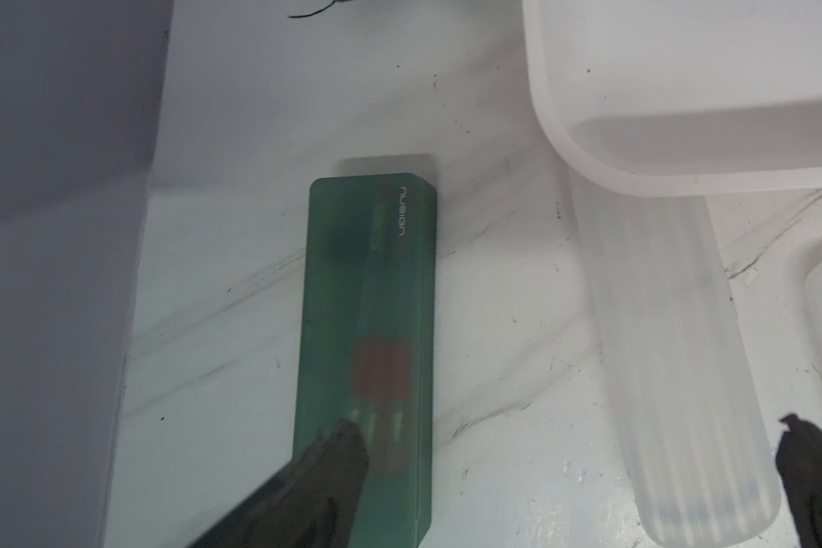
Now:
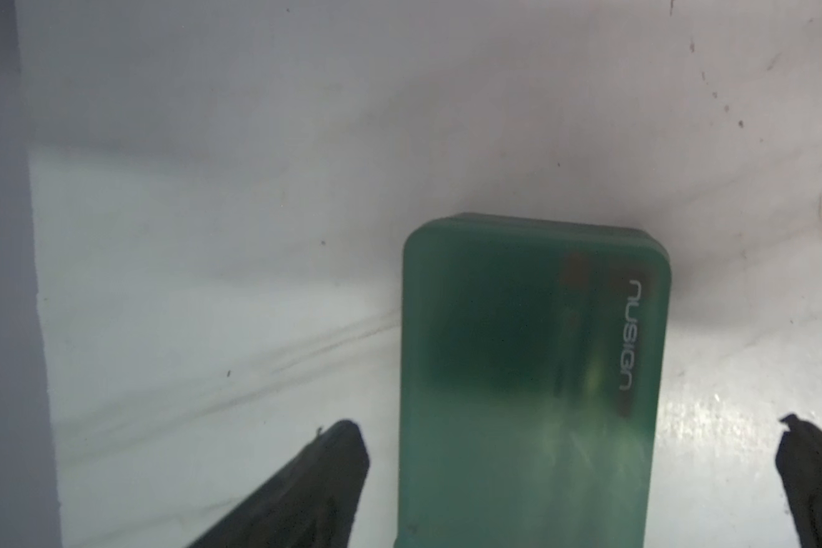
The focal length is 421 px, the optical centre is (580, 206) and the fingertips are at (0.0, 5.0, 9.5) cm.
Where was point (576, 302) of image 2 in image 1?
[382, 202]
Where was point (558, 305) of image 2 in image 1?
[373, 204]
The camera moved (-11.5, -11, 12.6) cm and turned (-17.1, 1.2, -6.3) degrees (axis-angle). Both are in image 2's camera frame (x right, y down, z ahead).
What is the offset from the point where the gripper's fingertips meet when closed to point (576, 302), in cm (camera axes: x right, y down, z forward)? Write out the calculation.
Match in image 1: (382, 202)
Lens distortion: small
Without the rotation = (382, 202) rotated by (17.1, -1.2, 6.3) degrees = (368, 47)
Parallax in y = 47 - 302 = -255 px
Pixels from centre = 47 - 206 = -159 px
Depth = (focal length * move down - pixels from centre * move ahead) / parallax = (421 * (-11) - (-159) * 12.6) / (-255) = (-4631 - (-2003.4)) / (-255) = -2627.6 / (-255) = 10.3 cm
Right of the camera = (x - centre x) * depth / focal length = (576 - 580) * 10.3 / 421 = -0.1 cm
Down from the camera = (y - centre y) * depth / focal length = (302 - 206) * 10.3 / 421 = 2.3 cm
Offset = (right, down, depth) - fingertips = (-0.1, 2.3, 10.3) - (0.0, 5.0, 9.5) = (-0.1, -2.7, 0.8) cm
Between the fingers? no
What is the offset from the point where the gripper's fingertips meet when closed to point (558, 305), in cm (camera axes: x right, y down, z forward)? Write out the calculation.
Match in image 1: (373, 204)
Lens distortion: small
Without the rotation = (373, 204) rotated by (17.1, -1.2, 6.3) degrees = (359, 48)
Parallax in y = 48 - 305 = -257 px
Pixels from centre = 48 - 206 = -158 px
Depth = (focal length * move down - pixels from centre * move ahead) / parallax = (421 * (-11) - (-158) * 12.6) / (-257) = (-4631 - (-1990.8)) / (-257) = -2640.2 / (-257) = 10.3 cm
Right of the camera = (x - centre x) * depth / focal length = (558 - 580) * 10.3 / 421 = -0.5 cm
Down from the camera = (y - centre y) * depth / focal length = (305 - 206) * 10.3 / 421 = 2.4 cm
Offset = (right, down, depth) - fingertips = (-0.5, 2.4, 10.3) - (0.0, 5.0, 9.5) = (-0.5, -2.6, 0.8) cm
Between the fingers? no
